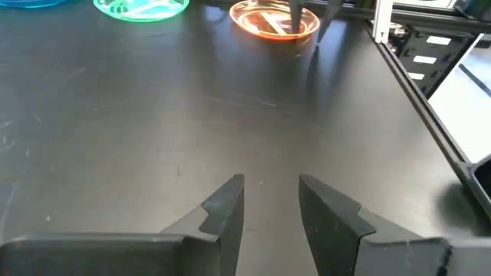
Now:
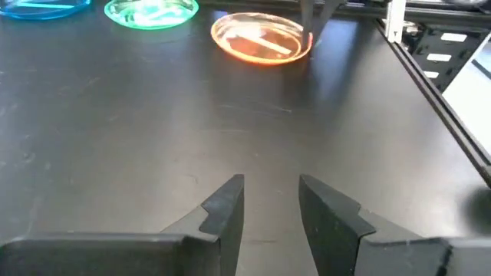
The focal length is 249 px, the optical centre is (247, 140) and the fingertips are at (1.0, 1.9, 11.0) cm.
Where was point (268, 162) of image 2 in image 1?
[257, 156]
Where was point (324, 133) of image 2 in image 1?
[313, 129]
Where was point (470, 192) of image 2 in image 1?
[445, 187]
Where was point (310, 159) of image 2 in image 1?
[300, 155]
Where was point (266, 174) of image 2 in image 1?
[255, 169]
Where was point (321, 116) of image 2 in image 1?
[312, 112]
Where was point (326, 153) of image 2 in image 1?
[314, 149]
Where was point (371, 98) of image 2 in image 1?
[357, 96]
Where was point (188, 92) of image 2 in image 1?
[177, 85]
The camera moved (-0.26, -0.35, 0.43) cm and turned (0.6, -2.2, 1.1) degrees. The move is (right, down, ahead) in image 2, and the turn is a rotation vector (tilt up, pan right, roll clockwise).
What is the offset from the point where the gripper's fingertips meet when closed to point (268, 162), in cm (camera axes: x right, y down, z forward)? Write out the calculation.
Match in image 1: (257, 156)
Lens distortion: small
Corrected for the turn = (257, 156) rotated by (-0.6, 2.2, -1.1) degrees = (267, 158)
Shift in y = 158 - 162 = -4 px, too small to triangulate
Depth by eye ≈ 23.0 cm
Right of the camera = (x - centre x) * depth / focal length = (268 - 247) * 23.0 / 249 = 1.9 cm
Down from the camera = (y - centre y) * depth / focal length = (162 - 140) * 23.0 / 249 = 2.0 cm
Offset = (right, down, depth) - fingertips = (1.9, 2.0, 23.0) - (1.0, 1.9, 11.0) = (0.9, 0.1, 12.0) cm
Between the fingers? no
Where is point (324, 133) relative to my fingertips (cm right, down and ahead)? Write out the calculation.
Match in image 1: (313, 129)
Lens distortion: small
Corrected for the turn = (313, 129) rotated by (-0.6, 2.2, -1.1) degrees = (323, 130)
Shift in y = 130 - 133 = -3 px, too small to triangulate
Depth by eye ≈ 26.1 cm
Right of the camera = (x - centre x) * depth / focal length = (324 - 247) * 26.1 / 249 = 8.1 cm
Down from the camera = (y - centre y) * depth / focal length = (133 - 140) * 26.1 / 249 = -0.7 cm
Offset = (right, down, depth) - fingertips = (8.1, -0.7, 26.1) - (1.0, 1.9, 11.0) = (7.1, -2.6, 15.1) cm
Between the fingers? no
